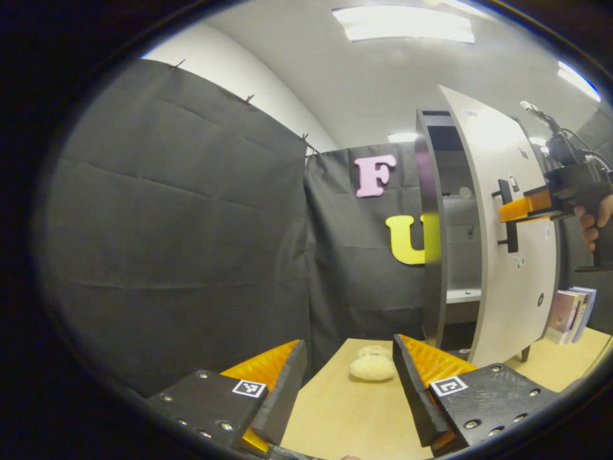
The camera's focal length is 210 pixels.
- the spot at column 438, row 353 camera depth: 3.3 inches
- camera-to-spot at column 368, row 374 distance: 17.2 inches
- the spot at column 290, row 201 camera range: 45.2 inches
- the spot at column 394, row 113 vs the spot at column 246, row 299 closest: The spot at column 246, row 299
